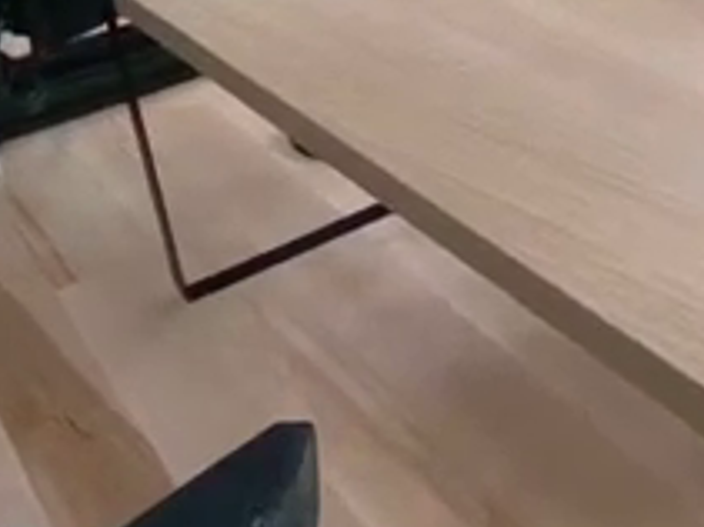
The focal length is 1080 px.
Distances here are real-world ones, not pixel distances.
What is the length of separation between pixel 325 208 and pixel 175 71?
0.663 ft

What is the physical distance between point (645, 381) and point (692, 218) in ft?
0.151

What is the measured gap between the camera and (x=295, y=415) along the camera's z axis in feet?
1.361

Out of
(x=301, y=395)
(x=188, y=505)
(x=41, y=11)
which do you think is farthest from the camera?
(x=41, y=11)

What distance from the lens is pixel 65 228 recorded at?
557 mm

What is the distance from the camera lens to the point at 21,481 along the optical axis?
40.5 cm

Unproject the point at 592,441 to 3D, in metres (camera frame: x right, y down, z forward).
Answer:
(0.086, 0.064, 0.380)

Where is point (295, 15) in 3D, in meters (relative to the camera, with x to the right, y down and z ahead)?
(-0.017, -0.081, 0.356)

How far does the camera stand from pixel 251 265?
0.505 metres

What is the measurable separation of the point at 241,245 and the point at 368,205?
0.213ft

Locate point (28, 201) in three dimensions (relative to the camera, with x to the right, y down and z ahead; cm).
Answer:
(-16.8, -3.2, 58.6)

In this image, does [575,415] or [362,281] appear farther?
[362,281]

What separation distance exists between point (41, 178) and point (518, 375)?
314mm

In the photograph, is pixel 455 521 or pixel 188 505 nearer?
pixel 188 505

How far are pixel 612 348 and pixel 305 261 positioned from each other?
306 millimetres

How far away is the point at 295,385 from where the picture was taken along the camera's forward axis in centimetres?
42.8

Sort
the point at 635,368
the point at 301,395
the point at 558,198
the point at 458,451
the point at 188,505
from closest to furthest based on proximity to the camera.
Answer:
the point at 188,505
the point at 635,368
the point at 558,198
the point at 458,451
the point at 301,395

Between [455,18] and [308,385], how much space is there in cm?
16.1

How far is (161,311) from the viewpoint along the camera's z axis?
0.483 m

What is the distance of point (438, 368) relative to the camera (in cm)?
42.5

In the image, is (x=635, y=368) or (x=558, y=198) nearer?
(x=635, y=368)

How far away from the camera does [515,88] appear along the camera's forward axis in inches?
11.34

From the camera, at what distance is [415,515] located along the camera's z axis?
364mm
